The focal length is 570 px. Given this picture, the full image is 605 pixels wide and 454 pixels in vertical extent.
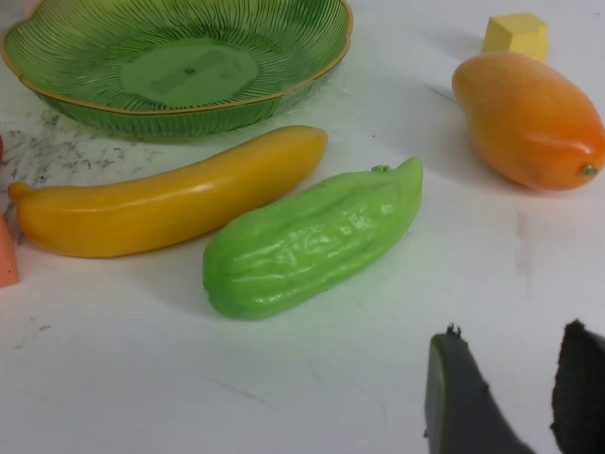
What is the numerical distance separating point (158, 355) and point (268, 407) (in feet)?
0.182

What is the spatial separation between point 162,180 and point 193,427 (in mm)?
125

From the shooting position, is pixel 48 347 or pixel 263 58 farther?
pixel 263 58

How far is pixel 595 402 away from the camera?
94mm

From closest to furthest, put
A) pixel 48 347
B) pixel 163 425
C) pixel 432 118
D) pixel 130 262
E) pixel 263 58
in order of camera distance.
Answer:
pixel 163 425
pixel 48 347
pixel 130 262
pixel 432 118
pixel 263 58

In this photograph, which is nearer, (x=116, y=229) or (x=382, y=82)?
(x=116, y=229)

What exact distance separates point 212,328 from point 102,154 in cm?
16.3

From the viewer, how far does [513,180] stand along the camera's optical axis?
0.334 m

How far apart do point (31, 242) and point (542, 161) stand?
0.276m

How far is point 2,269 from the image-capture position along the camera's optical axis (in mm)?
273

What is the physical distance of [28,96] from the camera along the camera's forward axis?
1.369 feet

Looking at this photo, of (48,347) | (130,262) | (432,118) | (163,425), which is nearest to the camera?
(163,425)

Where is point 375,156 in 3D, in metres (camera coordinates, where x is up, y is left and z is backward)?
(0.045, -0.046, -0.362)

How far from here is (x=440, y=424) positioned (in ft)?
0.271

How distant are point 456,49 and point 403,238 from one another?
23.5cm

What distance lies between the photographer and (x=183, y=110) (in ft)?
1.103

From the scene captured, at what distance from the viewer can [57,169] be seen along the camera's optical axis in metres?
0.351

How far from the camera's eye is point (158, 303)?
0.272m

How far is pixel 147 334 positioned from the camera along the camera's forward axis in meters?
0.259

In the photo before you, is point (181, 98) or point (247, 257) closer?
point (247, 257)

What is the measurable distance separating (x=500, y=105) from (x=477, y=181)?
45 mm

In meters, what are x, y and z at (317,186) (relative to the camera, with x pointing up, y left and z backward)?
(0.019, -0.007, -0.271)

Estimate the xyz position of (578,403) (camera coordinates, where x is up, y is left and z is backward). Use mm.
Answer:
(-31, -48, -101)
